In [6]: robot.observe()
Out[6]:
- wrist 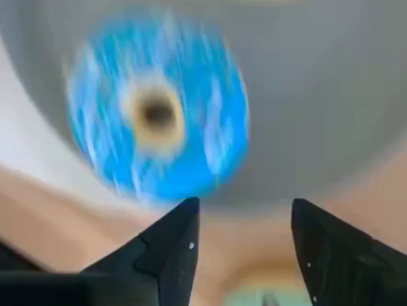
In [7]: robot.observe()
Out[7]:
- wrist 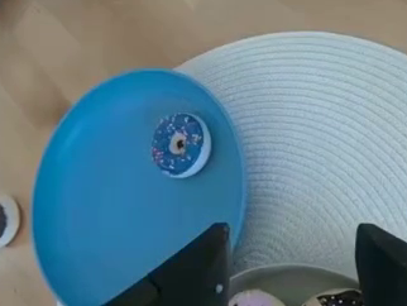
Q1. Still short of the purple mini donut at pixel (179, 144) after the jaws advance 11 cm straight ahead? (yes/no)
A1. yes

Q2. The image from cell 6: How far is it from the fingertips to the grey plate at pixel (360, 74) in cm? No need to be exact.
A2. Around 8 cm to the grey plate at pixel (360, 74).

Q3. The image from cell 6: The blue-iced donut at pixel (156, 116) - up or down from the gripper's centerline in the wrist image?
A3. Up from the camera's view.

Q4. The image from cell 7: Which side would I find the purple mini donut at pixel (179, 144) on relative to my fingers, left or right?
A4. Left!

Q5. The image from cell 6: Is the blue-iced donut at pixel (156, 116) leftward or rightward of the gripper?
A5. I'm going with left.

